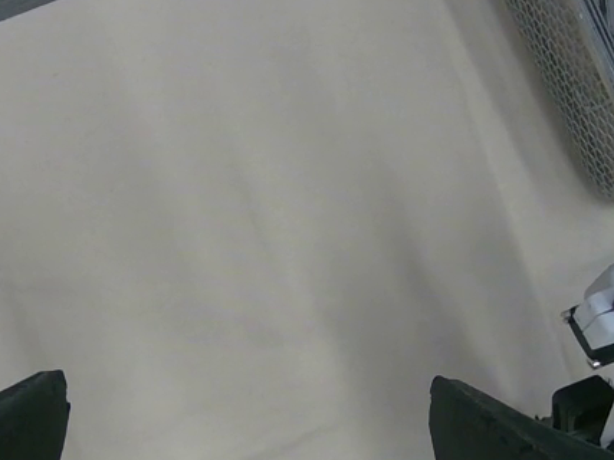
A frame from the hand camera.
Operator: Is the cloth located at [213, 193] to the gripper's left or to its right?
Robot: Left, judging by the image.
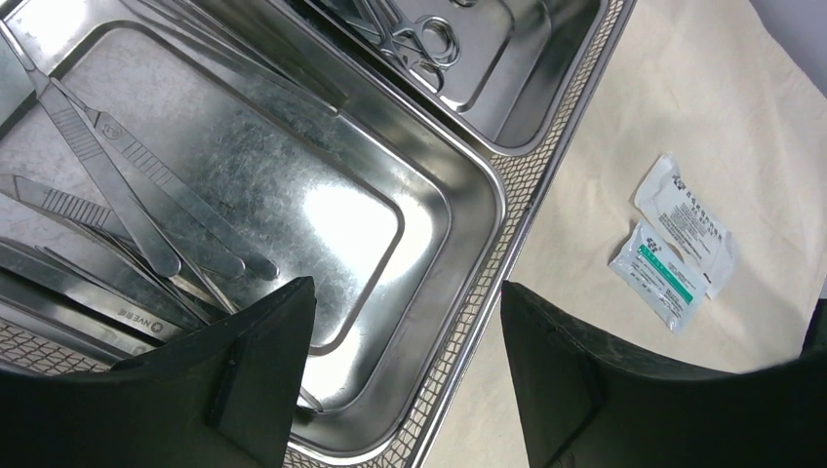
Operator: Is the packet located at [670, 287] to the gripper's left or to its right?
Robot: Right, judging by the image.
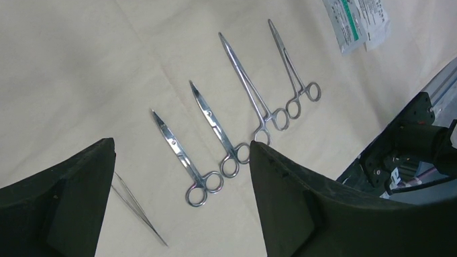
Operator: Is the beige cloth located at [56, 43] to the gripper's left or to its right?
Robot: Left, judging by the image.
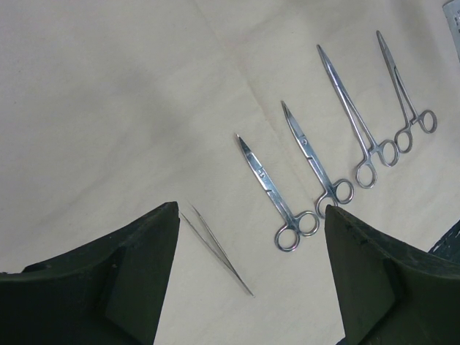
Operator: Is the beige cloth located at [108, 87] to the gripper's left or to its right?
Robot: Left, judging by the image.
